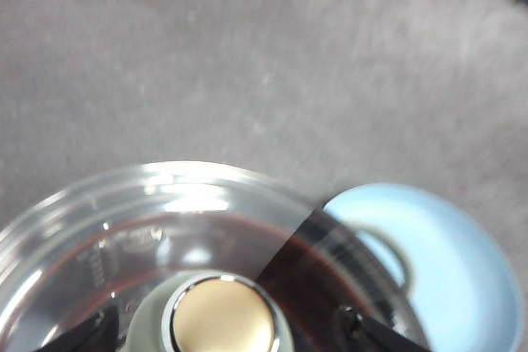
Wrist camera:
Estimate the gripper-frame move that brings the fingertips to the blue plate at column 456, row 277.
22.7 centimeters right, then 12.5 centimeters down, then 27.8 centimeters forward

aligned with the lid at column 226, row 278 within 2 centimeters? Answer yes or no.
yes

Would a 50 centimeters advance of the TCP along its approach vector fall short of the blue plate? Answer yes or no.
no

